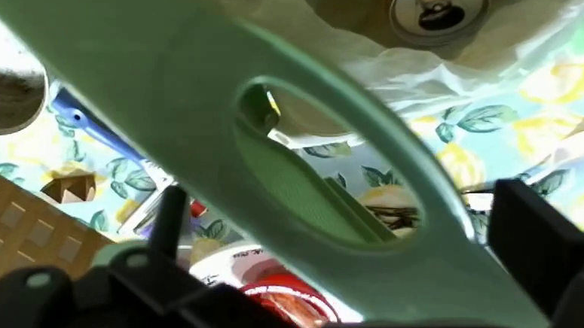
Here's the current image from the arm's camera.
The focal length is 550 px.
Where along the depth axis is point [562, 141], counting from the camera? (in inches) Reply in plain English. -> Point [562, 141] lies at roughly 23.0 in from the camera.
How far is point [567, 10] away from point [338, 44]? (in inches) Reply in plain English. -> The Euclidean distance from point [567, 10] to point [338, 44] measures 4.5 in.
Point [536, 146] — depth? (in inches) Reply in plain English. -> The distance between the lens and point [536, 146] is 23.2 in.
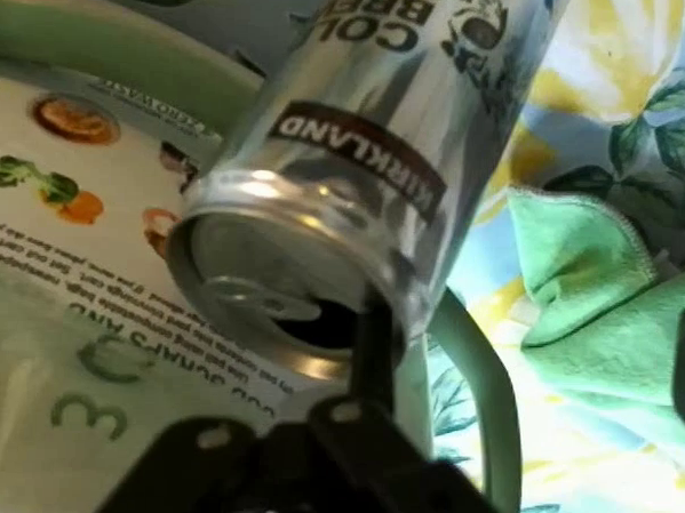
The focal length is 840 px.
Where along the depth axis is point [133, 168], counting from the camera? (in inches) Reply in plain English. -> Point [133, 168] lies at roughly 9.0 in from the camera.
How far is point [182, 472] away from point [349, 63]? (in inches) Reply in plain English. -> The Euclidean distance from point [182, 472] to point [349, 63] measures 3.5 in.
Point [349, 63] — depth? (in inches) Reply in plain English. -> The distance between the lens and point [349, 63] is 6.5 in.
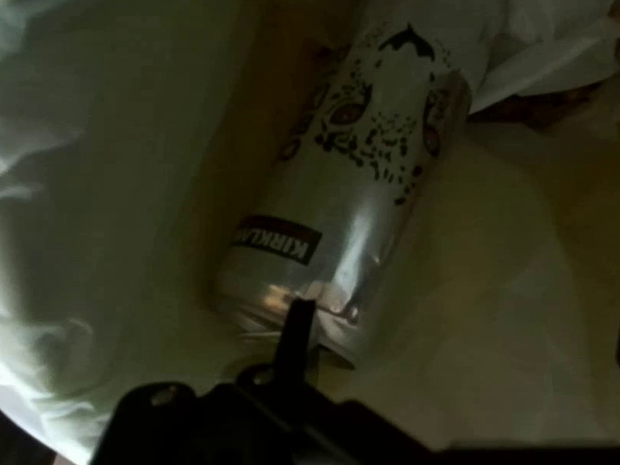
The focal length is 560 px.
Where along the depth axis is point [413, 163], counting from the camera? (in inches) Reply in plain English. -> Point [413, 163] lies at roughly 7.1 in from the camera.
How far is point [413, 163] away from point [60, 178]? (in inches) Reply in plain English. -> The Euclidean distance from point [413, 163] to point [60, 178] measures 4.2 in.
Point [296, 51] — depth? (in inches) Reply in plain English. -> The distance between the lens and point [296, 51] is 10.4 in.
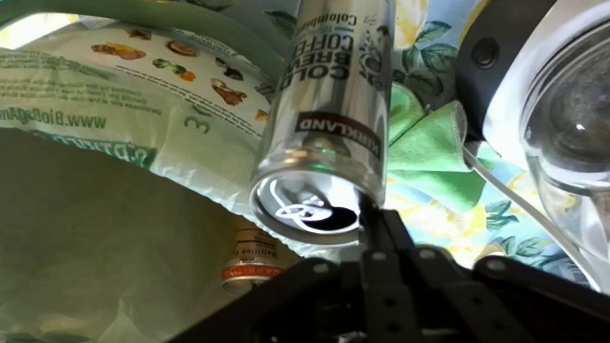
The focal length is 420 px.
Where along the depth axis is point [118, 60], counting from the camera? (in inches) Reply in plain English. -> Point [118, 60] lies at roughly 10.3 in from the camera.
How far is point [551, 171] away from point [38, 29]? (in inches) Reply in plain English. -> The Euclidean distance from point [551, 171] to point [38, 29] measures 18.6 in.
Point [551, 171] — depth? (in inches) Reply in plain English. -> The distance between the lens and point [551, 171] is 13.9 in.
